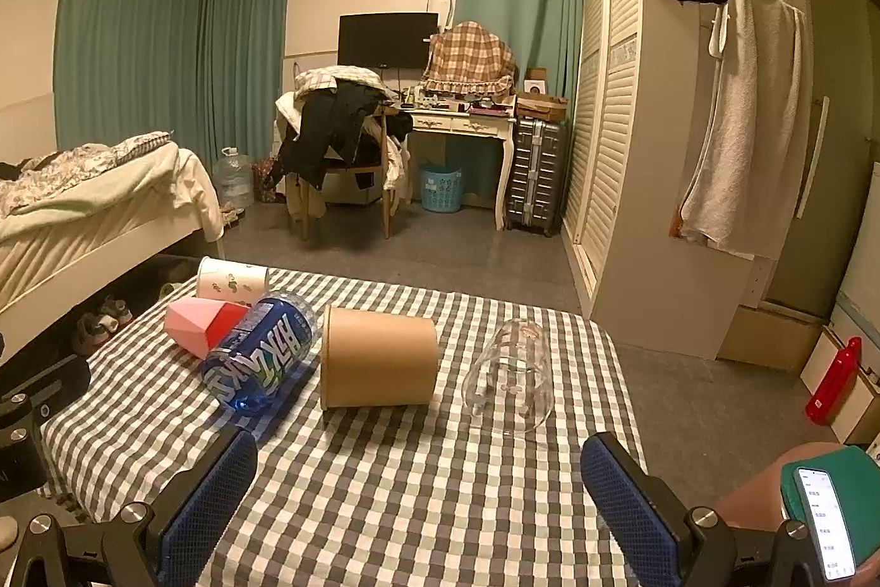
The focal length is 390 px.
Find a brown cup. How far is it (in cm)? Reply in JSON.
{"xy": [376, 357], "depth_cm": 28.5}
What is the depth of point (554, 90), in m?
2.21
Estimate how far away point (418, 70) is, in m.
2.34
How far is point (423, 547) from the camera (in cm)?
21.8
